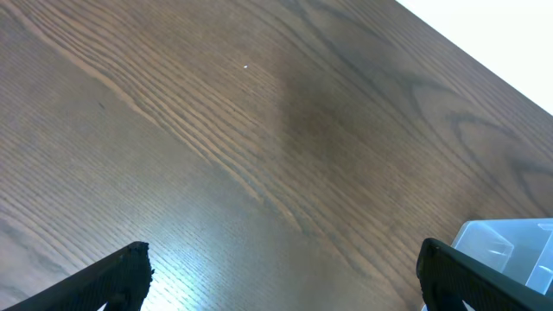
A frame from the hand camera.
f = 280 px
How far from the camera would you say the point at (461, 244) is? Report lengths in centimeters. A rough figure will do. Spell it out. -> thirty-six centimetres
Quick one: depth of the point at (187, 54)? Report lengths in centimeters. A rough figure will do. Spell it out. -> thirty-seven centimetres
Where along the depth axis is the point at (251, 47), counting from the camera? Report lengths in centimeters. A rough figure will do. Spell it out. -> thirty-eight centimetres
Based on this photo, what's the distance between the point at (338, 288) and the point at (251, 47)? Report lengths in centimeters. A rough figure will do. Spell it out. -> thirty-three centimetres
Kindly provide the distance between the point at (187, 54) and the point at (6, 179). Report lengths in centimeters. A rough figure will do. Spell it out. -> twenty-five centimetres
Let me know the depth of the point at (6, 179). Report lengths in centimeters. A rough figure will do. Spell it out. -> thirty-two centimetres
